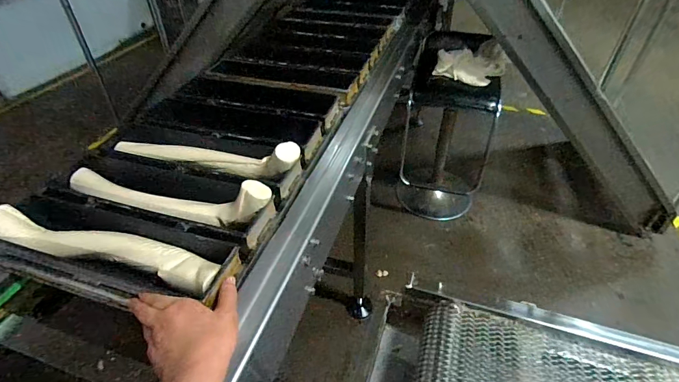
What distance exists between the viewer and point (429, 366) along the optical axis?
521 millimetres

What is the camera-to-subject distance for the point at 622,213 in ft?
5.68

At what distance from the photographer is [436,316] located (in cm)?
57.7

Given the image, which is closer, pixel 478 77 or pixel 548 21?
pixel 548 21

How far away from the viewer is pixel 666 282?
163.5 centimetres

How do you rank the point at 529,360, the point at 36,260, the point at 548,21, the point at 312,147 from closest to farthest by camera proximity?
the point at 529,360 → the point at 36,260 → the point at 312,147 → the point at 548,21

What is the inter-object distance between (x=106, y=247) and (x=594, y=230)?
202.3cm

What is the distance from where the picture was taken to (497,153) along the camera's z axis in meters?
1.99

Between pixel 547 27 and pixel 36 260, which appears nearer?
pixel 36 260

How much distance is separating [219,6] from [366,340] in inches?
60.40

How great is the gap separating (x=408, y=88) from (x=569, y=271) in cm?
110.2

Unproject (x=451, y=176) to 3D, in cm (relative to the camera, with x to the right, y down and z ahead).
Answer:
(59.0, -7.9, 194.3)

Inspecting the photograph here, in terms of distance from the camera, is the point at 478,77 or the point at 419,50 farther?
the point at 419,50

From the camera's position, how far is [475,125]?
180.2cm

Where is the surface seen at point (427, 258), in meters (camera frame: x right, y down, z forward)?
(0.410, 0.315, 1.739)

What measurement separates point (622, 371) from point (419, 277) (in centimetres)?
119.3

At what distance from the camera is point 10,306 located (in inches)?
24.54

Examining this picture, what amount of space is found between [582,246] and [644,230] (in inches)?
11.24

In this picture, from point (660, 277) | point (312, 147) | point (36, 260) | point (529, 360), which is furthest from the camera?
point (660, 277)

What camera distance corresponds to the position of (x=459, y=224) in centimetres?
182.9

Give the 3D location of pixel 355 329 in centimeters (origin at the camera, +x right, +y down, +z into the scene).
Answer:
(2.9, 25.3, 69.0)

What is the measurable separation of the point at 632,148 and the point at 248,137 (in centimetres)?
158.4

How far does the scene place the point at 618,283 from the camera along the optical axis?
5.261ft
